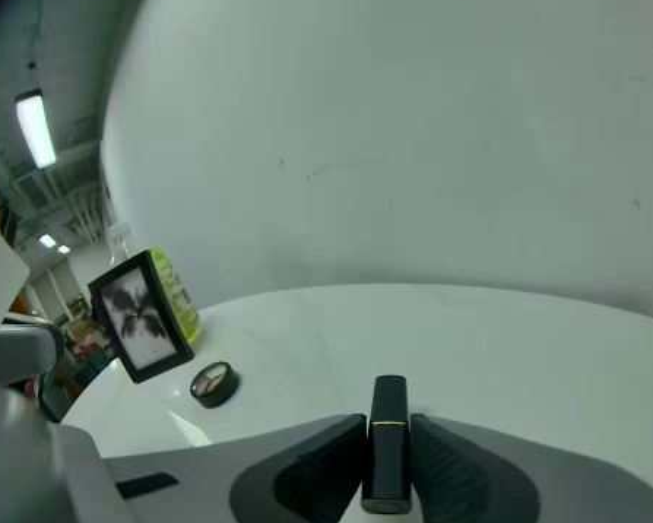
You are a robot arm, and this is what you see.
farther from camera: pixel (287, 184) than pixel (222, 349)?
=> Yes
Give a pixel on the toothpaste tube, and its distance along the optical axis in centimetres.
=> Not in view
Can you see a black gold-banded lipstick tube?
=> Yes
